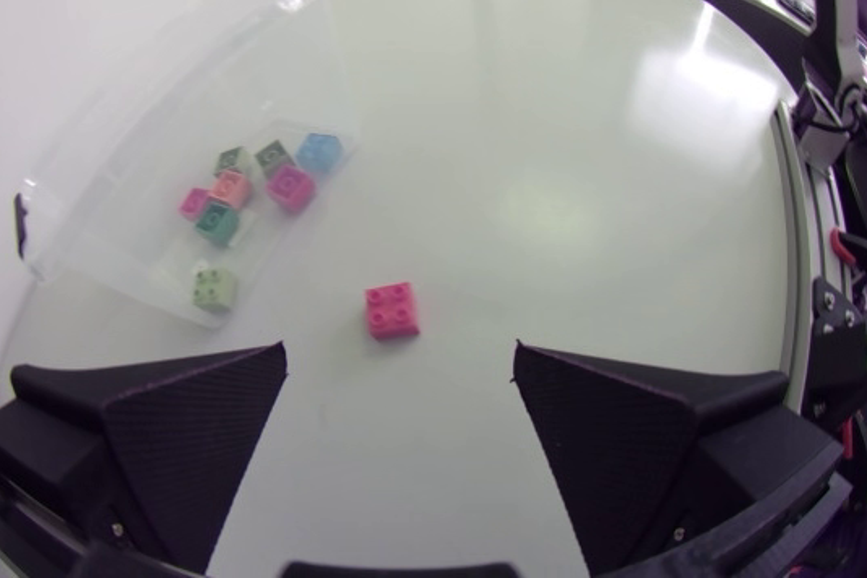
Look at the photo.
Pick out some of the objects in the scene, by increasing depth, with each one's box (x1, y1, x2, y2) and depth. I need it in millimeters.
- pink toy brick: [179, 188, 208, 221]; 211 mm
- light green toy brick: [214, 146, 257, 179]; 229 mm
- pink toy brick: [209, 170, 252, 209]; 238 mm
- teal toy brick: [195, 200, 239, 247]; 239 mm
- pink toy brick: [365, 283, 419, 339]; 240 mm
- teal toy brick: [255, 141, 295, 179]; 262 mm
- light green toy brick: [193, 268, 237, 313]; 264 mm
- pink toy brick: [266, 164, 315, 213]; 298 mm
- blue toy brick: [297, 133, 343, 175]; 309 mm

